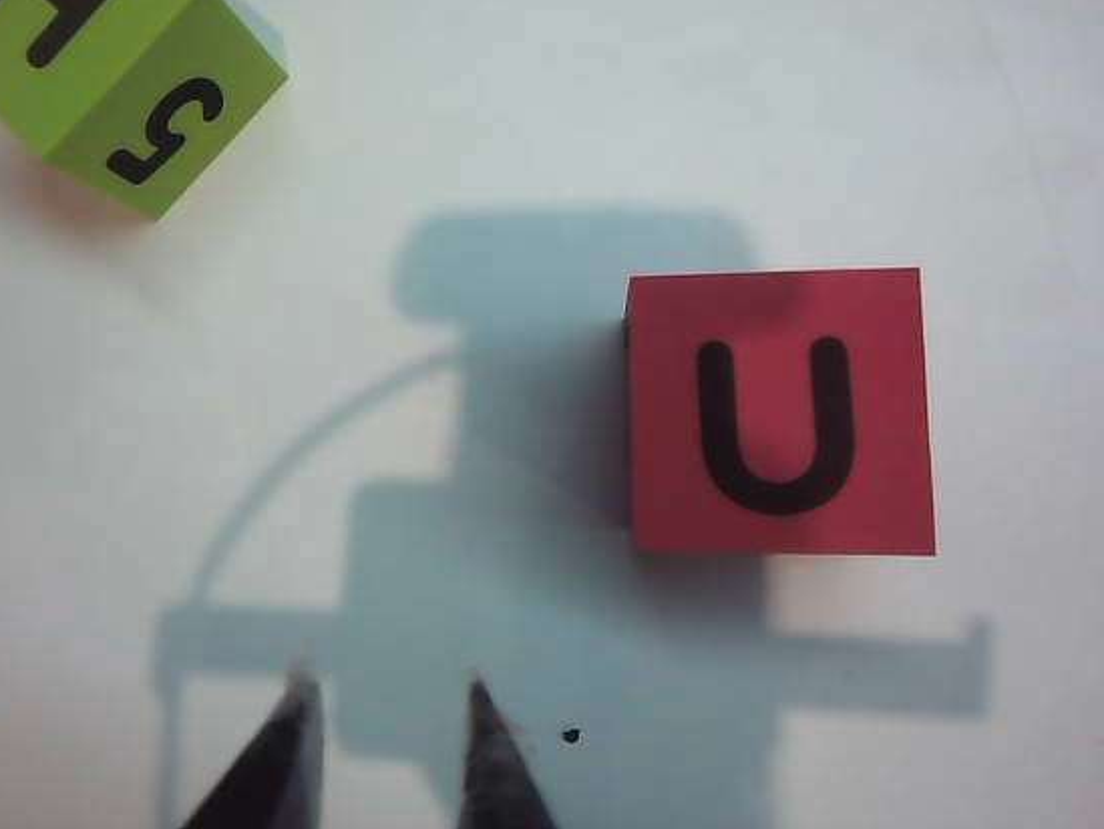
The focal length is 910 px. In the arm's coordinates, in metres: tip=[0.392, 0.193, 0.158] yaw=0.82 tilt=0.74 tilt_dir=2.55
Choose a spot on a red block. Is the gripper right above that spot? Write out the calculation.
Red block: at (779, 429)
Spot straight below the gripper: (513, 599)
Offset right in the picture ≈ 0.054 m
Offset up in the picture ≈ 0.035 m
Picture right, in the arm's axes = (cos(yaw), sin(yaw)) = (cos(0.82), sin(0.82)) = (0.682, 0.731)
Picture up, in the arm's axes = (-sin(yaw), cos(yaw)) = (-0.731, 0.682)
Move = offset right × picture right + offset up × picture up = 0.054 × (0.682, 0.731) + 0.035 × (-0.731, 0.682) = (0.011, 0.063) m
Target = tip + move = (0.392, 0.193) + (0.011, 0.063) = (0.403, 0.256) m
Distance to move = √(0.011² + 0.063²) = 0.064 m
Lined up (within 0.02 m)? 0.064 ≥ 0.02, so no
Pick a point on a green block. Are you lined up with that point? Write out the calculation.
Green block: at (69, 17)
Spot straight below the gripper: (513, 599)
Offset right in the picture ≈ -0.088 m
Offset up in the picture ≈ 0.121 m
Picture right, in the arm's axes = (cos(yaw), sin(yaw)) = (cos(0.82), sin(0.82)) = (0.682, 0.731)
Picture up, in the arm's axes = (-sin(yaw), cos(yaw)) = (-0.731, 0.682)
Move = offset right × picture right + offset up × picture up = -0.088 × (0.682, 0.731) + 0.121 × (-0.731, 0.682) = (-0.148, 0.018) m
Target = tip + move = (0.392, 0.193) + (-0.148, 0.018) = (0.244, 0.211) m
Distance to move = √((-0.148)² + 0.018²) = 0.149 m
Lined up (within 0.02 m)? 0.149 ≥ 0.02, so no
